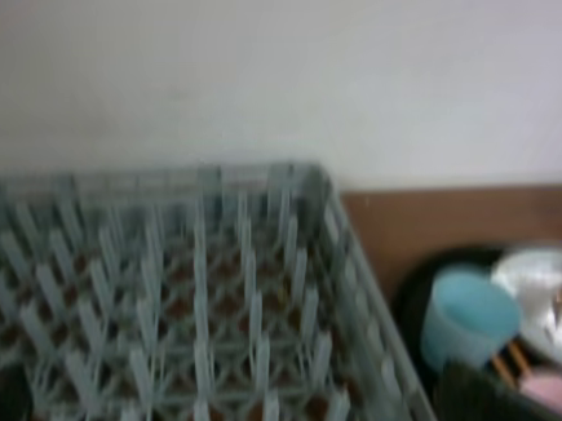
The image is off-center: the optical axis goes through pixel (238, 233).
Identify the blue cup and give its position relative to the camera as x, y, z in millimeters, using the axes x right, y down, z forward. 235, 85, 425
